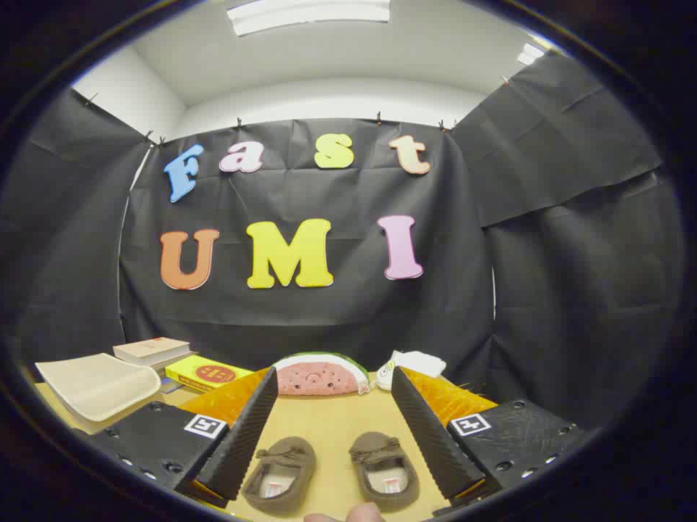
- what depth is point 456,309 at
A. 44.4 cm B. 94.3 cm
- B.
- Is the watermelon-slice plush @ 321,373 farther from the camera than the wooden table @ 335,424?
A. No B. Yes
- B.
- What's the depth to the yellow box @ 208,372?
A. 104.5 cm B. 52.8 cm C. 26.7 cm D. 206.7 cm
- B.
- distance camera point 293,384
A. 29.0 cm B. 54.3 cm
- B.
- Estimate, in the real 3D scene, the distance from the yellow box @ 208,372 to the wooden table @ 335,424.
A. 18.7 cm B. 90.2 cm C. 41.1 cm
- C.
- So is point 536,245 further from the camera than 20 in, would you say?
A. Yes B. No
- A.
